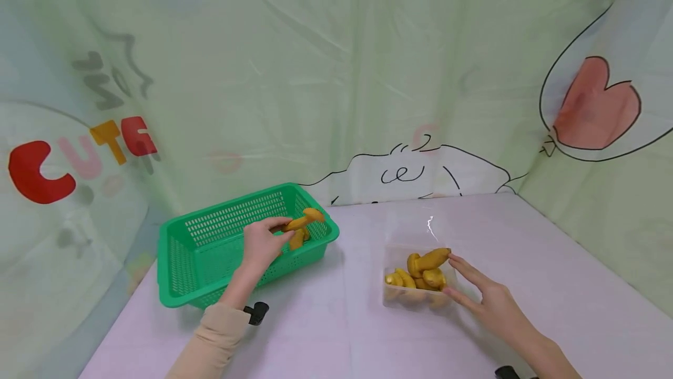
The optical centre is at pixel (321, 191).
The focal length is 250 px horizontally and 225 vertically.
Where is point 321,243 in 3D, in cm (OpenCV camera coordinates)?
(0.0, 11.6, 50.2)

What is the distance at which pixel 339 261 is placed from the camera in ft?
1.903

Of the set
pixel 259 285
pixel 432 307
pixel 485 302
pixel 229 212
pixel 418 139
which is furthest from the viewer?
pixel 229 212

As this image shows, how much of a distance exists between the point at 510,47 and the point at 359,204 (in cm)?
50.2

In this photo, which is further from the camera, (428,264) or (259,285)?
(259,285)

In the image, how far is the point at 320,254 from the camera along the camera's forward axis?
57.4 cm

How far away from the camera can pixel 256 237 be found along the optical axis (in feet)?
1.351

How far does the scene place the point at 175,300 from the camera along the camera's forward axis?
1.375 feet

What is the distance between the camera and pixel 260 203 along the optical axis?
68.3 centimetres

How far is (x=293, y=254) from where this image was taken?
469 millimetres

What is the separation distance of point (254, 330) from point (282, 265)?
0.432 ft

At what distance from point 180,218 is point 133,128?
24.9cm

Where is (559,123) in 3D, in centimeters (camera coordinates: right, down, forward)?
(57.2, -17.6, 60.3)

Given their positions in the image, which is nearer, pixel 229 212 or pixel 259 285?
pixel 259 285

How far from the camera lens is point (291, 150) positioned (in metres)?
0.615

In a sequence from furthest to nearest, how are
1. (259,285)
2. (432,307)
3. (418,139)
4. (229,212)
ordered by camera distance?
(229,212) → (418,139) → (259,285) → (432,307)

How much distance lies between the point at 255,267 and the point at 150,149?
1.506 feet

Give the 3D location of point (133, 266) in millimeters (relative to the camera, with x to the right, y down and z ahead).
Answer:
(-420, 188, 562)

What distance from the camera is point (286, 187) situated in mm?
690

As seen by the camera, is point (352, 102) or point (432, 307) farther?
point (352, 102)

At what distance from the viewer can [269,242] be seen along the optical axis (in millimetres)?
420

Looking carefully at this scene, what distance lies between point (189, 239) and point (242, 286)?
1.087 ft

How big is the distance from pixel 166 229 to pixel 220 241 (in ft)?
0.456
